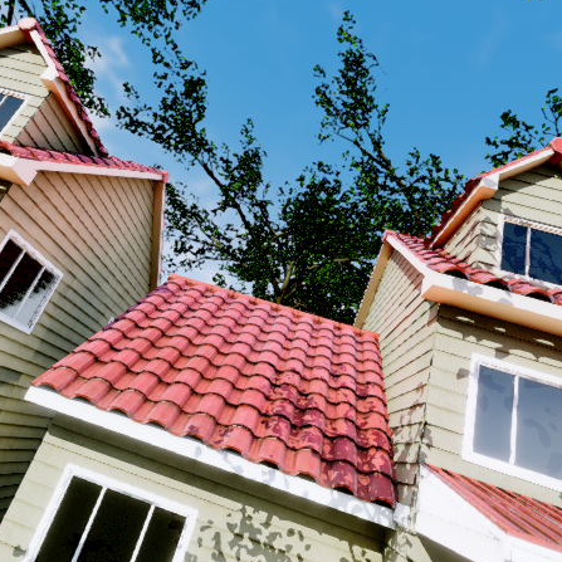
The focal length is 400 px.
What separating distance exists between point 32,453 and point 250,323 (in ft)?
20.2

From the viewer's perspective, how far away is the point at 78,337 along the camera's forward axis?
999 cm

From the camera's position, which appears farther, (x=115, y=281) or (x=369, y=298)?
(x=369, y=298)

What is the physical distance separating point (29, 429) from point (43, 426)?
52 cm

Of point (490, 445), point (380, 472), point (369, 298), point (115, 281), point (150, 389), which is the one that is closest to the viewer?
point (490, 445)

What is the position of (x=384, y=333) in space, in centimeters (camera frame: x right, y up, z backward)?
(229, -117, -914)

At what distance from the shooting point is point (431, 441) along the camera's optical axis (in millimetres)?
5242

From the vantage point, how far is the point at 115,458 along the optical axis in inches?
229

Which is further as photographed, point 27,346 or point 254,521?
point 27,346

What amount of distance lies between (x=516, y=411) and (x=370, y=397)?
93.7 inches

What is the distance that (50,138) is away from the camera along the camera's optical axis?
25.1 feet

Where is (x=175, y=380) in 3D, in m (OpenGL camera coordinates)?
(-1.68, -1.56, -6.40)

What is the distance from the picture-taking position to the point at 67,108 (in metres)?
7.66

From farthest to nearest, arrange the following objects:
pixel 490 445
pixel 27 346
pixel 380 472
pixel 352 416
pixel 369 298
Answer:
pixel 369 298
pixel 27 346
pixel 352 416
pixel 380 472
pixel 490 445

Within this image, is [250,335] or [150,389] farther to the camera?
[250,335]

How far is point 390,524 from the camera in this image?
5.25m

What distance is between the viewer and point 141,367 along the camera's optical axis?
6561mm

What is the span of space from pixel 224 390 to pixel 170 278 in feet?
14.4

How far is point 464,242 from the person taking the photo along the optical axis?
6.99 meters

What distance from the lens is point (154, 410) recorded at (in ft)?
18.7

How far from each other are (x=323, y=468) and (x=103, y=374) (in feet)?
11.4

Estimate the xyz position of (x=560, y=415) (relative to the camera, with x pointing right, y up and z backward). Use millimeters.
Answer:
(3656, -1757, -5489)

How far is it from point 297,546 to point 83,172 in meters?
7.38
